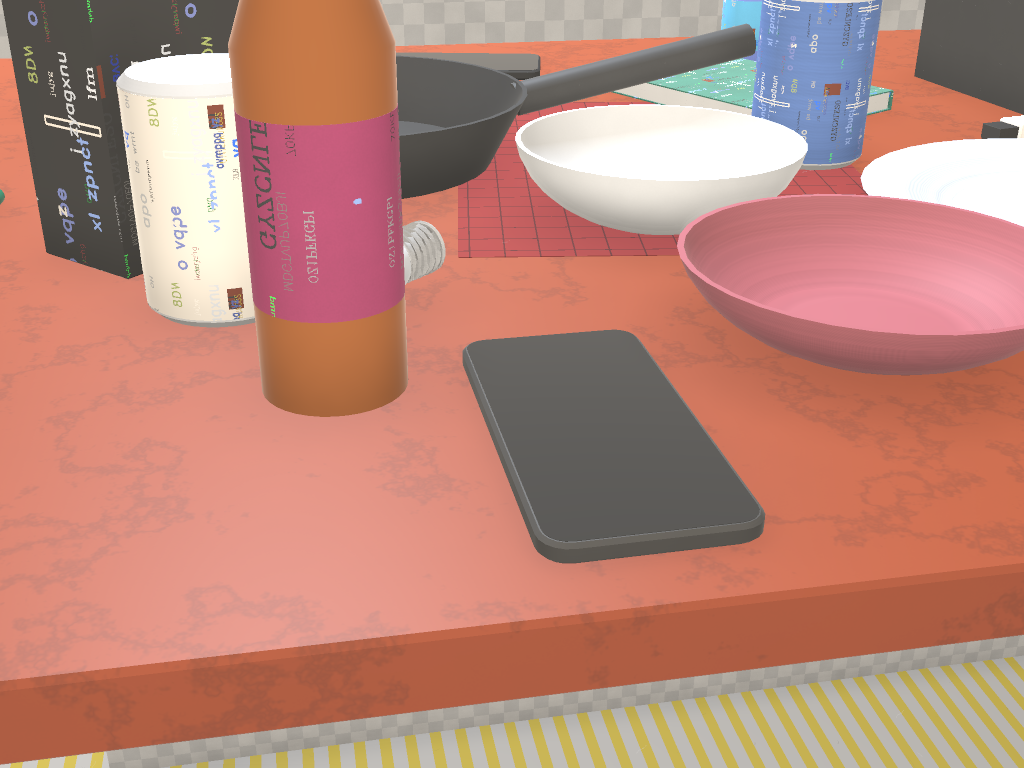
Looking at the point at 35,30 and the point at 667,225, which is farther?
the point at 667,225

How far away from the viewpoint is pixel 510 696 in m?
0.364

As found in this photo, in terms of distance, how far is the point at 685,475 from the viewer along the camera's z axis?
414 mm

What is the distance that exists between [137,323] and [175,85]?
0.375ft

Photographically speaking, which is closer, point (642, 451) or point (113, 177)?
point (642, 451)

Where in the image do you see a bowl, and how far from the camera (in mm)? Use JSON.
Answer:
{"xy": [864, 280], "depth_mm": 585}

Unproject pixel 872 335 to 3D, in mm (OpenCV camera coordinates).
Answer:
(136, -18, 452)

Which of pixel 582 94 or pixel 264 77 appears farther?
pixel 582 94

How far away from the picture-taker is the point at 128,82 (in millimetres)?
509

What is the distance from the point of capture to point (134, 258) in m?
0.599

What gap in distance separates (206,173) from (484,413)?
6.46 inches

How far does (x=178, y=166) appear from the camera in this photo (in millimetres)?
510

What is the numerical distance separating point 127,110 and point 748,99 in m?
0.515

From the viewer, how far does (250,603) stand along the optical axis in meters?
0.362

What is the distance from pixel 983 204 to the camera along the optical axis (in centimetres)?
70.0

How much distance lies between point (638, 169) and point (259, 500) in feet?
1.319

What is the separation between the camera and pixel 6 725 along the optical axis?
1.097ft

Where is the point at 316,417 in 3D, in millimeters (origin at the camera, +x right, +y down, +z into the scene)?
(-76, 13, 469)

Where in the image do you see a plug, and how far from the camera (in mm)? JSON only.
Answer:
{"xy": [1004, 128], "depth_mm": 812}
